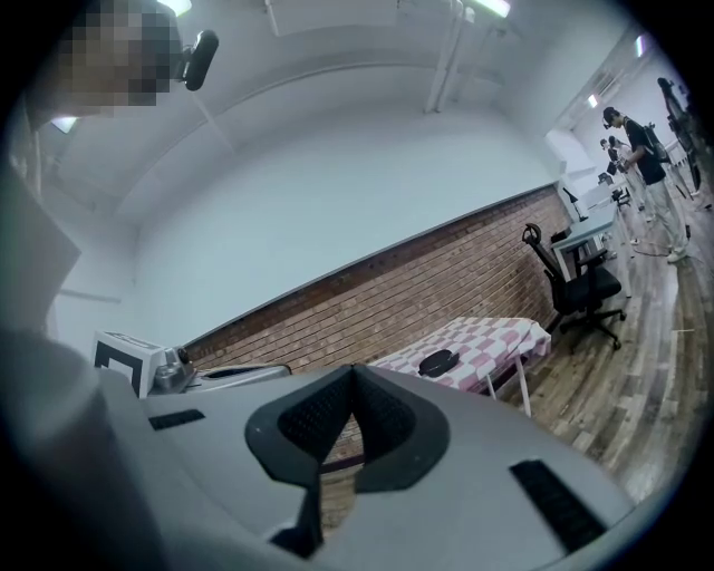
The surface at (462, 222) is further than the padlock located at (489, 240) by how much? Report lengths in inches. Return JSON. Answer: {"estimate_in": null}
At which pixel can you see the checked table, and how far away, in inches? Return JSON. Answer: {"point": [495, 334], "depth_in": 24.3}
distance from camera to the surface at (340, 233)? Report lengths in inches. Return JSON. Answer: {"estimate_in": 43.3}
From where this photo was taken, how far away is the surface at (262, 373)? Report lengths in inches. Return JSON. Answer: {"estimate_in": 5.1}
